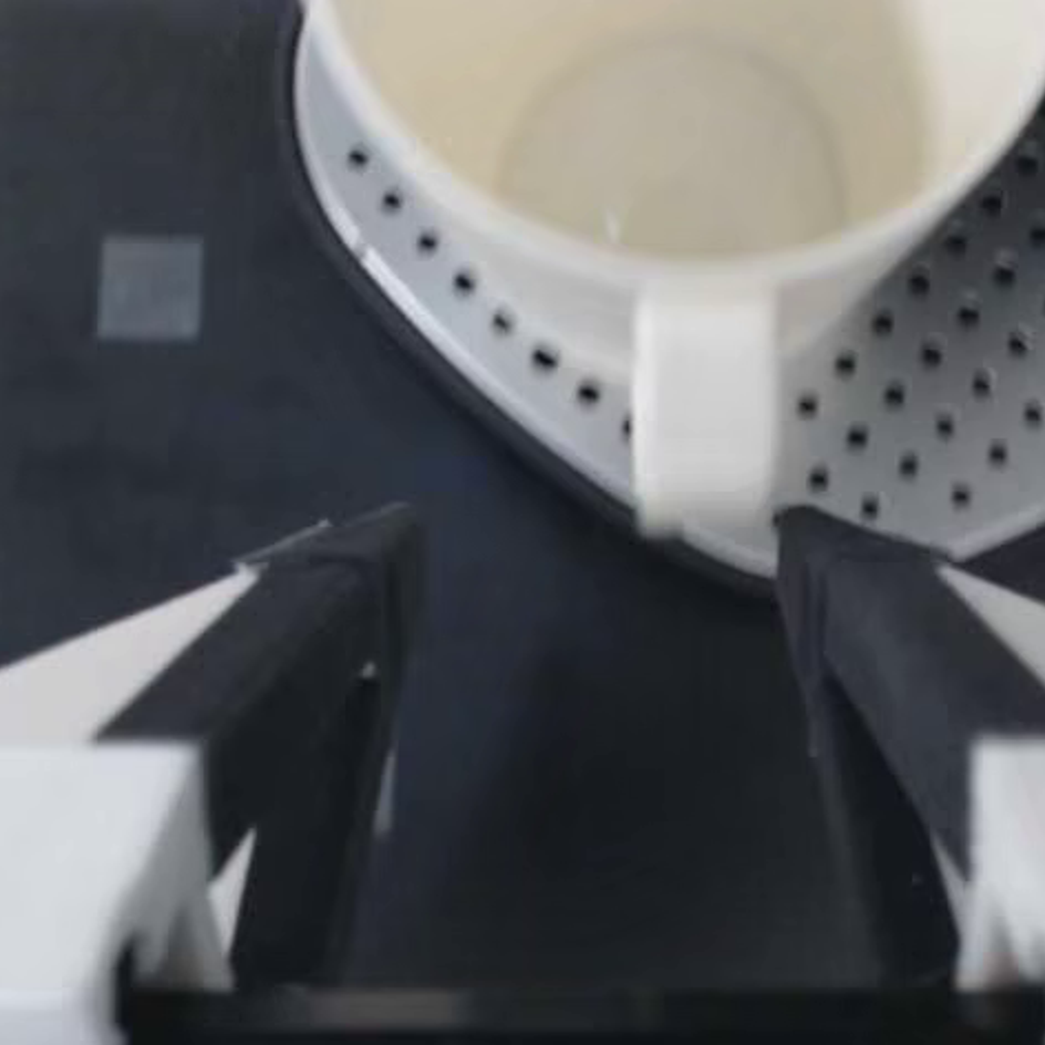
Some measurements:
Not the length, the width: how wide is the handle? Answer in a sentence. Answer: My estimate is 15 millimeters.
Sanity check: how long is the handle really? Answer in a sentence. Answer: I make the handle about 25 millimeters.
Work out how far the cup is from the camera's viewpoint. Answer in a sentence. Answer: The depth is 228 millimeters.
